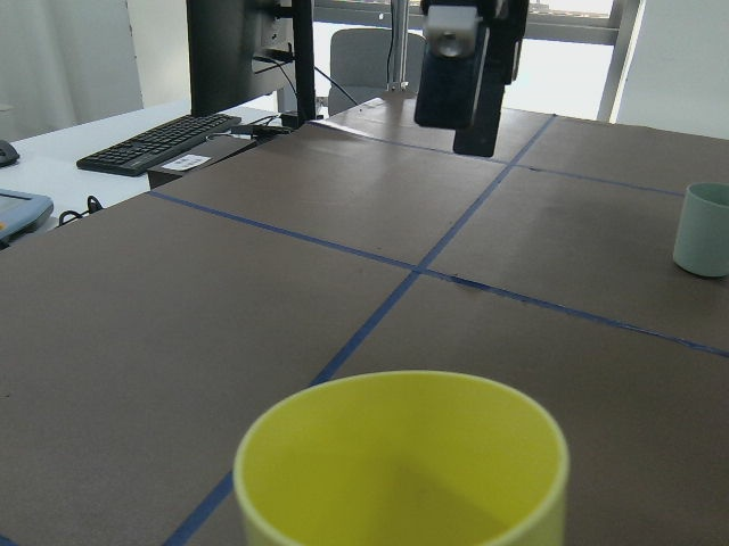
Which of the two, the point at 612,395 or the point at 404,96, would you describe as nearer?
the point at 612,395

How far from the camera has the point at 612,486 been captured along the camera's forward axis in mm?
334

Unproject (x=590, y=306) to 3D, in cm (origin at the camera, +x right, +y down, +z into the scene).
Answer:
(21.8, 3.0, 51.1)

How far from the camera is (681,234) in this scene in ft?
1.87

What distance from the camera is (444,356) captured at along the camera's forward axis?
0.44m

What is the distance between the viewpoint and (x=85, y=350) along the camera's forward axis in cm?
42.9

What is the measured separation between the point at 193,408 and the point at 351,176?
1.613 feet

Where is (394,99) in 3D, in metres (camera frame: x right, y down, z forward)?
(0.070, -0.408, 1.225)

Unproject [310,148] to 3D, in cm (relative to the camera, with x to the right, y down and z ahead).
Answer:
(-9.2, -21.7, 90.3)

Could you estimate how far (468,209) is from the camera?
0.71 m

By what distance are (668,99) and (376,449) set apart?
89.41 inches

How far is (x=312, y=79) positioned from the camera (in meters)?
1.10

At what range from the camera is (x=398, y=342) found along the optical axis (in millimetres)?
452

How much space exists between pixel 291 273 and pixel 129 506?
281mm

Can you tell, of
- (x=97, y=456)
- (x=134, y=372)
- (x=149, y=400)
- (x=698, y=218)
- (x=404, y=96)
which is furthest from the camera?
(x=404, y=96)

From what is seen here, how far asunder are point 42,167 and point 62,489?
906 mm

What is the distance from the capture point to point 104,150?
3.538ft

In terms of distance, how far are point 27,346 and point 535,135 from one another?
0.90 metres

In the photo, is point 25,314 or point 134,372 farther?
point 25,314

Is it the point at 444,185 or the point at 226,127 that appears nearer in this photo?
the point at 444,185

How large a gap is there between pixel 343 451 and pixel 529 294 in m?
0.42

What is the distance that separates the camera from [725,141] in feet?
3.40

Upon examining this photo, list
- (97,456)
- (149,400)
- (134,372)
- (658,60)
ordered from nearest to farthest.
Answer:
(97,456) → (149,400) → (134,372) → (658,60)
